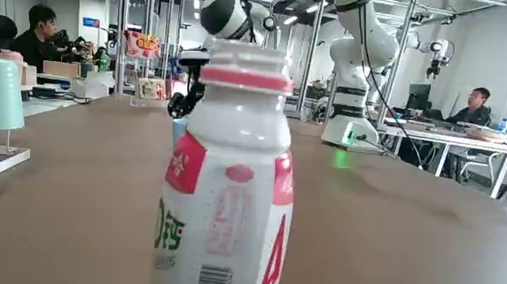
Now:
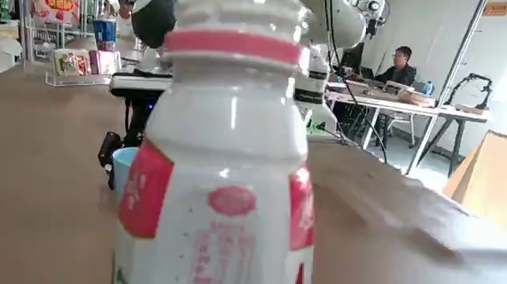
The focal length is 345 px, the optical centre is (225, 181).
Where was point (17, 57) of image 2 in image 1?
[111, 89]
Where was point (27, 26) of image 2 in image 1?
[121, 61]
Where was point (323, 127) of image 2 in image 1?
[363, 138]
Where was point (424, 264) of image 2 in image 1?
[425, 218]
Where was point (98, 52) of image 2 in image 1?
[173, 82]
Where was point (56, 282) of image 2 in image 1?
[129, 185]
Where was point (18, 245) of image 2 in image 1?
[106, 170]
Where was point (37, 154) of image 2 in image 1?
[121, 136]
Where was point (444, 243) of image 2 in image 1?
[454, 212]
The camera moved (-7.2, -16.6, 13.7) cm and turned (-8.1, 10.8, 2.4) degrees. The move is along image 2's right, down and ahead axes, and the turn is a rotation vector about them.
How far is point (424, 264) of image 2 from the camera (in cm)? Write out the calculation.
In image 1: (425, 218)
Lens distortion: small
Corrected for the turn = (425, 218) rotated by (8.1, -10.8, -2.4) degrees = (346, 162)
Shift in y = 162 - 264 = -102 px
Pixels from centre = 162 - 181 = -19 px
Depth = (focal length × move down - pixels from centre × move ahead) / shift = (345 × (-16.6) - (-19) × 13.7) / (-102) = (-5727 - (-260.3)) / (-102) = -5466.7 / (-102) = 53.6 cm
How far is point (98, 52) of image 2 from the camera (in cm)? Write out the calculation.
In image 1: (173, 82)
Lens distortion: small
Corrected for the turn = (173, 82) rotated by (8.1, -10.8, -2.4) degrees = (93, 24)
Shift in y = 24 - 52 = -28 px
Pixels from centre = 24 - 181 = -157 px
Depth = (focal length × move down - pixels from centre × move ahead) / shift = (345 × (-16.6) - (-157) × 13.7) / (-28) = (-5727 - (-2150.9)) / (-28) = -3576.1 / (-28) = 127.7 cm
